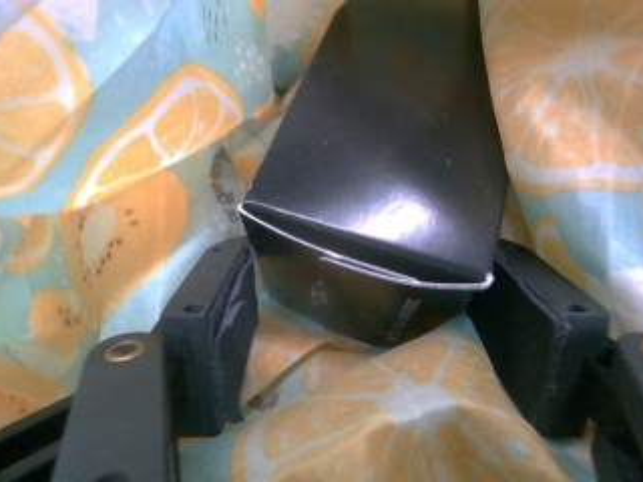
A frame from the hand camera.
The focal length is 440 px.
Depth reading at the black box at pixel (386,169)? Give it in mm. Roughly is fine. 89 mm
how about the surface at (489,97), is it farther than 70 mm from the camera yes
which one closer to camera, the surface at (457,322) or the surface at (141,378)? the surface at (141,378)
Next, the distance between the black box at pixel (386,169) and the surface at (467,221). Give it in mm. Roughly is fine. 19 mm
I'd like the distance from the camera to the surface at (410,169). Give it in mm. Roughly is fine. 89 mm
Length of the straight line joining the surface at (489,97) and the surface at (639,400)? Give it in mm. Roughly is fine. 88 mm
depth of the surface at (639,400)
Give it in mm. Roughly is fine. 59 mm
